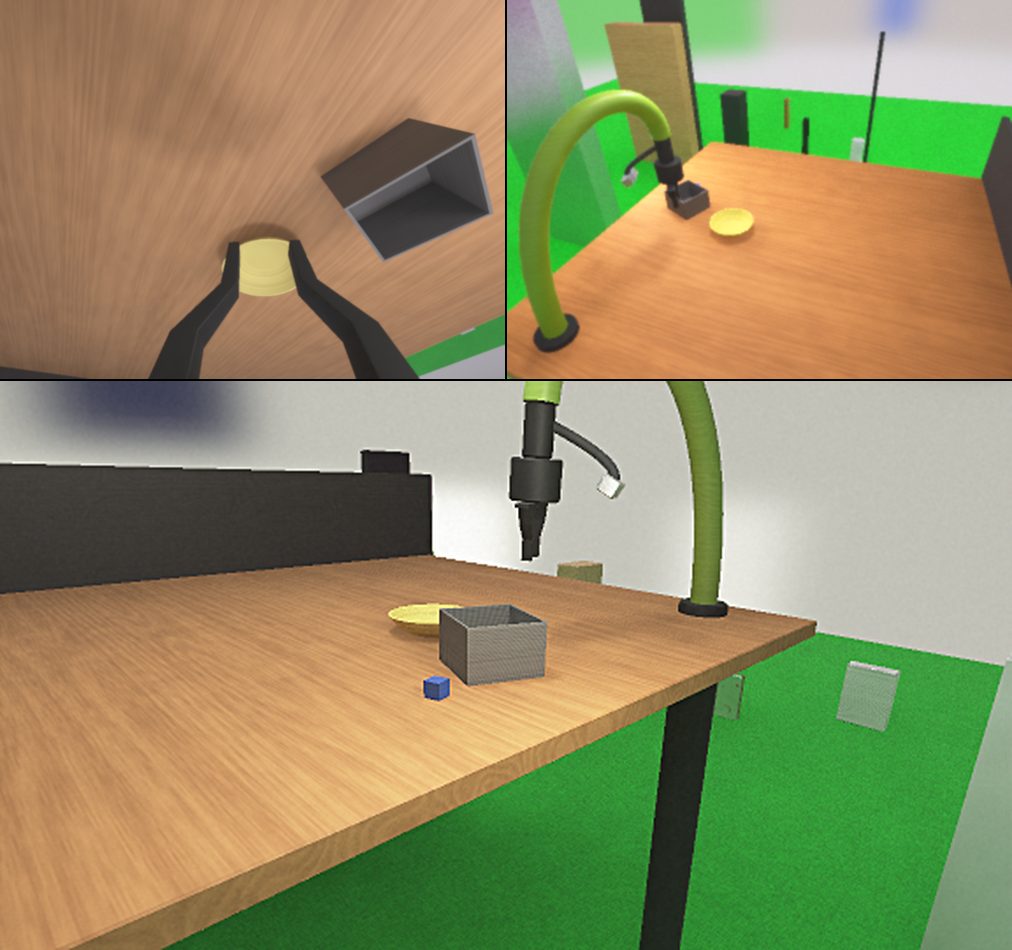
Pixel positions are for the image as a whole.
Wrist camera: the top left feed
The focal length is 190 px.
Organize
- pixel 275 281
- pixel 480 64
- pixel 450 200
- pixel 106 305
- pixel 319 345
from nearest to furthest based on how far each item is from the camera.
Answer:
1. pixel 480 64
2. pixel 450 200
3. pixel 275 281
4. pixel 106 305
5. pixel 319 345

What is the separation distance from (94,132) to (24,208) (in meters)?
0.176

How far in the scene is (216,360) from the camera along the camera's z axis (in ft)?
1.752

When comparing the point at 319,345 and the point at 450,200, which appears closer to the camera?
the point at 450,200

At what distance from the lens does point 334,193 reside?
20.3cm

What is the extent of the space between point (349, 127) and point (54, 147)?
13.42 inches

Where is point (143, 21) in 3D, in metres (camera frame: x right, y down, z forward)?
(-0.095, -0.146, 0.162)

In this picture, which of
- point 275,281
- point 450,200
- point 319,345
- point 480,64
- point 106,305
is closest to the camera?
point 480,64

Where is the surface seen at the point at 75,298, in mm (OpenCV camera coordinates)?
(-352, 216, 370)

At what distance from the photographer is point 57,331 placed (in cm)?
43.7

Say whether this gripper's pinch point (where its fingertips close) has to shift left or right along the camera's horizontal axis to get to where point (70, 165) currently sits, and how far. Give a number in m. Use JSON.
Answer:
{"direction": "left", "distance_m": 0.231}

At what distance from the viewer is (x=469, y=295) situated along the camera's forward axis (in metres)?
0.381

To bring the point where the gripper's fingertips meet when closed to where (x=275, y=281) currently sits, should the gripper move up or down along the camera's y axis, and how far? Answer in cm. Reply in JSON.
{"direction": "down", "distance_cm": 11.9}

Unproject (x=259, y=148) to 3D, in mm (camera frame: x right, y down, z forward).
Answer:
(9, -49, 220)

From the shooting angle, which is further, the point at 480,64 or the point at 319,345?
the point at 319,345

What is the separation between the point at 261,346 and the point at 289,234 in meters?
0.399

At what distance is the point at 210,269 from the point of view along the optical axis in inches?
13.02

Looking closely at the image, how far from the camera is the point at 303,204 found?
0.262m

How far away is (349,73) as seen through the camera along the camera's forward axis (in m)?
0.183

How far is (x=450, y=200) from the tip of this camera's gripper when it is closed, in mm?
235

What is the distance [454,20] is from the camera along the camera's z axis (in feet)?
0.538

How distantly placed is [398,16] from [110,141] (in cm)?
31.0

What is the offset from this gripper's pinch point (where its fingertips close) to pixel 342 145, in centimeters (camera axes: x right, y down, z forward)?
(9.8, -9.3, 8.9)

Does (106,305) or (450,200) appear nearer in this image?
(450,200)

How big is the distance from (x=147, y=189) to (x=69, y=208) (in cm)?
12.1

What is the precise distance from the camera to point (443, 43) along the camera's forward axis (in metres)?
0.172

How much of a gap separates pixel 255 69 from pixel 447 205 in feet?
0.850
